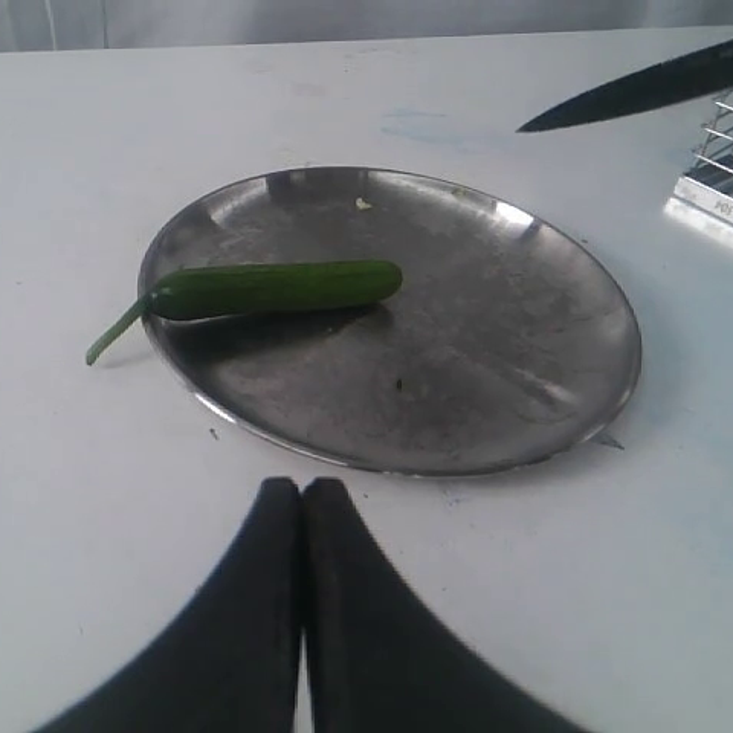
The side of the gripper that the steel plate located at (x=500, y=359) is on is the right.
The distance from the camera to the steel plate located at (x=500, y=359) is 35.5 centimeters.
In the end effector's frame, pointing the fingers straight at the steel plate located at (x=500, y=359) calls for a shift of 9.6 centimeters right and 6.5 centimeters down.
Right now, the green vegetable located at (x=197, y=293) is 22.8 centimeters from the gripper tips.
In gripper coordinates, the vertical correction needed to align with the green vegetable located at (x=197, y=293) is 3.0 centimeters down.
